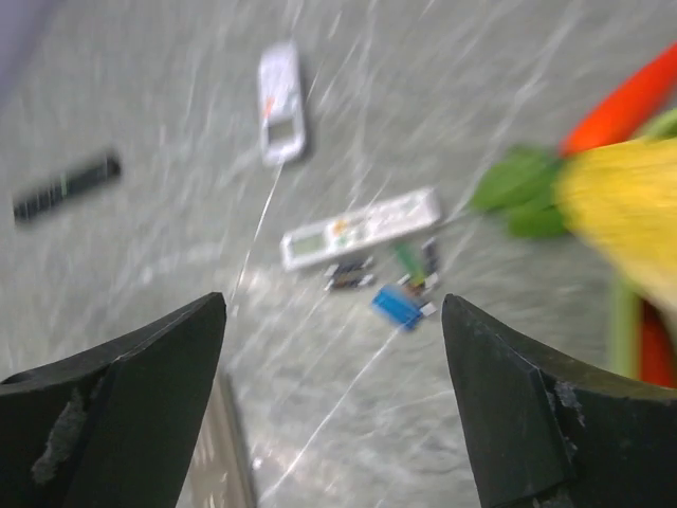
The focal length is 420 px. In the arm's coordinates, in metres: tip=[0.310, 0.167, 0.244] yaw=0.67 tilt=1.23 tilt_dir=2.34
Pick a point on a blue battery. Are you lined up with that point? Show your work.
Blue battery: at (391, 301)
Spot straight below the gripper: (416, 360)
Offset right in the picture ≈ -0.019 m
Offset up in the picture ≈ 0.052 m
Picture right, in the arm's axes = (cos(yaw), sin(yaw)) = (cos(0.67), sin(0.67)) = (0.784, 0.621)
Picture up, in the arm's axes = (-sin(yaw), cos(yaw)) = (-0.621, 0.784)
Move = offset right × picture right + offset up × picture up = -0.019 × (0.784, 0.621) + 0.052 × (-0.621, 0.784) = (-0.047, 0.029) m
Target = tip + move = (0.310, 0.167) + (-0.047, 0.029) = (0.263, 0.196) m
Distance to move = √((-0.047)² + 0.029²) = 0.055 m
Lined up (within 0.02 m)? 0.055 ≥ 0.02, so no
